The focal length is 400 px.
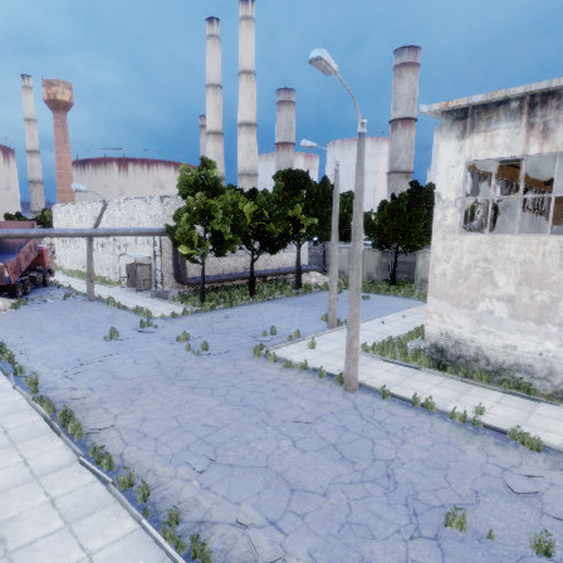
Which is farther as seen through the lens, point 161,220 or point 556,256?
point 161,220

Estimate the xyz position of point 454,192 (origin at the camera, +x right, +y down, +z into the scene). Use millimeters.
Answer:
(6407, -3276, 15381)

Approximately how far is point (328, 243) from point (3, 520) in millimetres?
43039

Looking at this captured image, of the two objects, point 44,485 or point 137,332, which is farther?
point 137,332

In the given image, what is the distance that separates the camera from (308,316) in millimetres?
25542

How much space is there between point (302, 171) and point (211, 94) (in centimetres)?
2752

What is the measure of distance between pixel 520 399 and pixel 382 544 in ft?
29.4

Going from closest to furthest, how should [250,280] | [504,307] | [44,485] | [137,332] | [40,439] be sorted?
[44,485], [40,439], [504,307], [137,332], [250,280]

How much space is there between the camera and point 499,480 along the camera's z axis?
30.3ft

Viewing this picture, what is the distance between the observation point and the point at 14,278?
28.6 m

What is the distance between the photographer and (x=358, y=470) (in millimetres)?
9445

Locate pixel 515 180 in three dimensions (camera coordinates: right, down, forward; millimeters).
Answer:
(12428, -5345, 22117)

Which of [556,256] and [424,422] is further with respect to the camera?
[556,256]

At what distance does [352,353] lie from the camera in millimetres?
13695

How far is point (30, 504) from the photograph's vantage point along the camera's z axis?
26.1 feet

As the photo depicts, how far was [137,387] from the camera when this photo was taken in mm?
13942

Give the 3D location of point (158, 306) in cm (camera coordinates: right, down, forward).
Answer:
(-870, 177, 2801)

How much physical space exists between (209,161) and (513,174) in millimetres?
18165

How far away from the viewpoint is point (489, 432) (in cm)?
1137

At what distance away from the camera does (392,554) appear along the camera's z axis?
23.0ft

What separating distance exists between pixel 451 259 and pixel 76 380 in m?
14.8

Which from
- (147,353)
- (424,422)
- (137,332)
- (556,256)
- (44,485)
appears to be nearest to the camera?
(44,485)

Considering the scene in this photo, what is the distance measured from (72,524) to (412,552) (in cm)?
638
